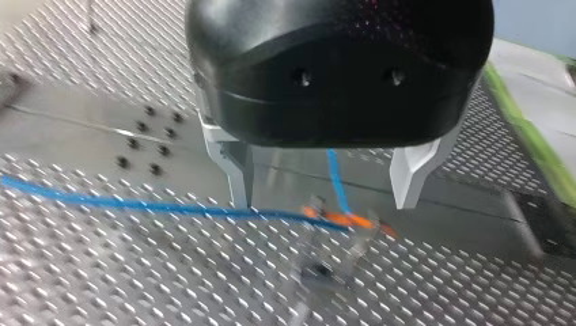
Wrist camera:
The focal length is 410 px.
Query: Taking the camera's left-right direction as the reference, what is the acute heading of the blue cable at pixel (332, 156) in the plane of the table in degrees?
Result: 85
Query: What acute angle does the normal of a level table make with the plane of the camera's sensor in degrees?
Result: 38
